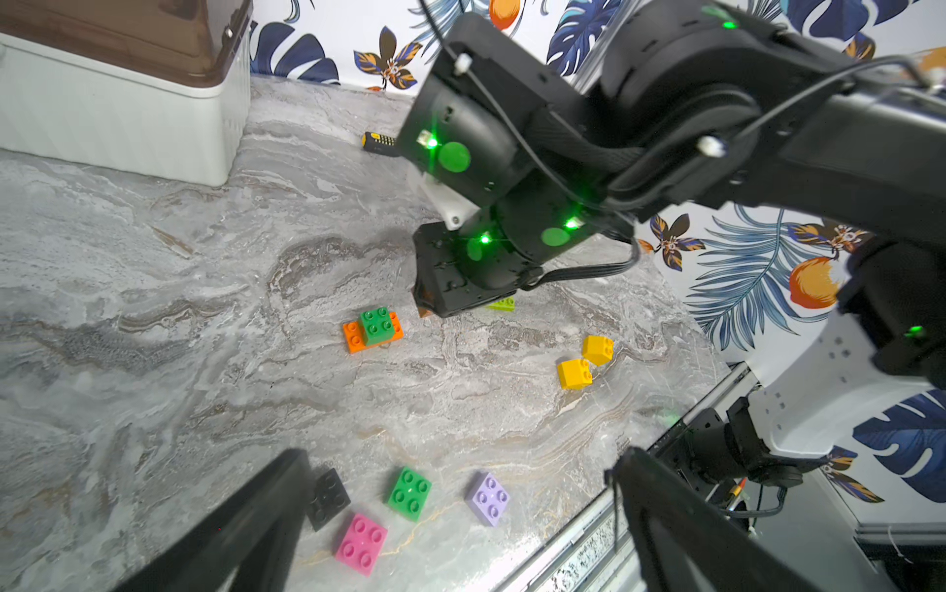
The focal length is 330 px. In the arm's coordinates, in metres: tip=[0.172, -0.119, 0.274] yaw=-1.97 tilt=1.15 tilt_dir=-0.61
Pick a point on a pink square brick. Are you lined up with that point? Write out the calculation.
Pink square brick: pixel (362, 543)
Going straight down, the gripper lands at: (341, 518)
Gap right in the picture: about 0.019 m
Gap up in the picture: about -0.017 m
Picture right, in the arm's axes = (cos(yaw), sin(yaw)) = (cos(-1.97), sin(-1.97)) = (-0.389, -0.921)
Picture up, in the arm's axes = (-sin(yaw), cos(yaw)) = (0.921, -0.389)
Move = gap right * picture right + gap up * picture up = 0.019 * (-0.389, -0.921) + (-0.017) * (0.921, -0.389) = (-0.023, -0.011) m
New position = tip + move = (0.172, -0.119) + (-0.023, -0.011) = (0.149, -0.130) m
Length of the move = sqrt((-0.023)^2 + (-0.011)^2) = 0.025 m
Lined up (within 0.02 m)? 0.025 >= 0.02, so no
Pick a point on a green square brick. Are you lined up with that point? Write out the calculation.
Green square brick: pixel (409, 496)
Going straight down, the gripper lands at: (341, 518)
Gap right in the picture: about 0.055 m
Gap up in the picture: about 0.016 m
Picture right, in the arm's axes = (cos(yaw), sin(yaw)) = (cos(-1.97), sin(-1.97)) = (-0.389, -0.921)
Picture up, in the arm's axes = (-sin(yaw), cos(yaw)) = (0.921, -0.389)
Move = gap right * picture right + gap up * picture up = 0.055 * (-0.389, -0.921) + 0.016 * (0.921, -0.389) = (-0.007, -0.057) m
New position = tip + move = (0.172, -0.119) + (-0.007, -0.057) = (0.165, -0.176) m
Length of the move = sqrt((-0.007)^2 + (-0.057)^2) = 0.057 m
Lined up (within 0.02 m)? 0.057 >= 0.02, so no
